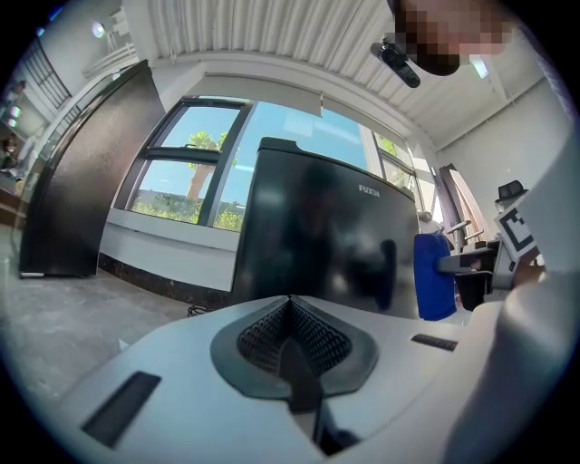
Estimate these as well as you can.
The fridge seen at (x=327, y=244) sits 19.3 centimetres from the camera.
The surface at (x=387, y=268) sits 18.7 centimetres from the camera.
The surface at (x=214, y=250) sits 62.2 centimetres from the camera.
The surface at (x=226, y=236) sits 63.6 centimetres from the camera.
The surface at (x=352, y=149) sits 178.0 centimetres from the camera.
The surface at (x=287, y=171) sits 20.7 centimetres from the camera.
